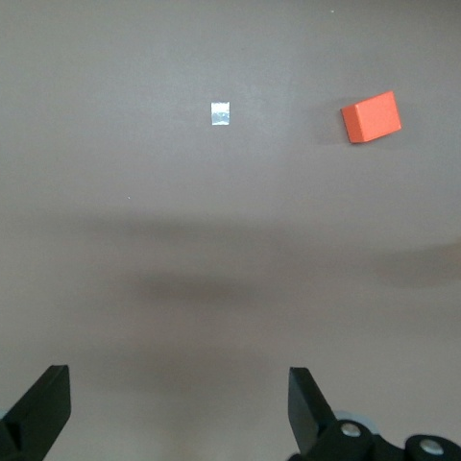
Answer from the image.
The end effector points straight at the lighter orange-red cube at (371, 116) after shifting 218 millimetres to the right and 182 millimetres up.
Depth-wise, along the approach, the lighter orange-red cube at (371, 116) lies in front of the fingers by 314 millimetres.
